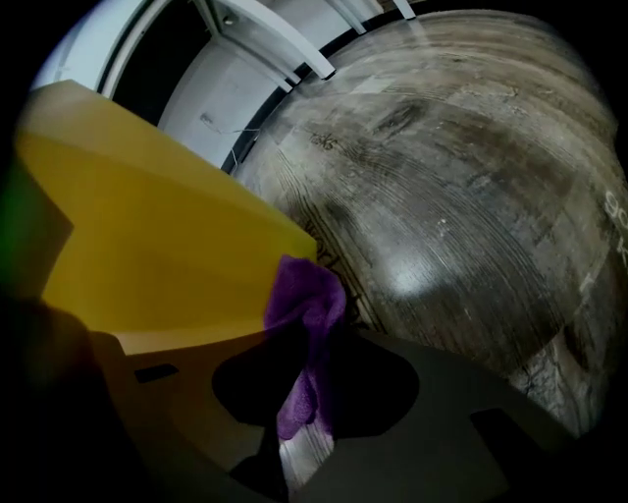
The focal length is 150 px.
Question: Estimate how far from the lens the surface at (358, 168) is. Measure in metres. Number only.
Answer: 0.152

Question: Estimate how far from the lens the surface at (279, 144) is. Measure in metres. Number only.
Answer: 0.386

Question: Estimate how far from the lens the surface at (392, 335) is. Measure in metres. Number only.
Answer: 0.092

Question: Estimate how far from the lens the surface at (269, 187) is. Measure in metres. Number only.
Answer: 0.317

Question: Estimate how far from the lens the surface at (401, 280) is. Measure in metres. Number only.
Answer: 0.099

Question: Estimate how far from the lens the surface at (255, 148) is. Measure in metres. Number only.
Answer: 0.655

